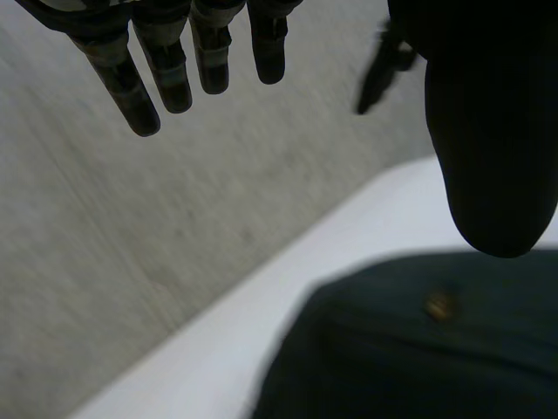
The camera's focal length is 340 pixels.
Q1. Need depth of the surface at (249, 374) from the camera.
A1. 36.1 cm.

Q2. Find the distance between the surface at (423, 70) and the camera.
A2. Looks like 104.6 cm.

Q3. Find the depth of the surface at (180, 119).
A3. It's 65.6 cm away.

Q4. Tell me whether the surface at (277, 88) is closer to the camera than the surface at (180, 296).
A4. no

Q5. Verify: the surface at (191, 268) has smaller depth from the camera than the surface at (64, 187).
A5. no

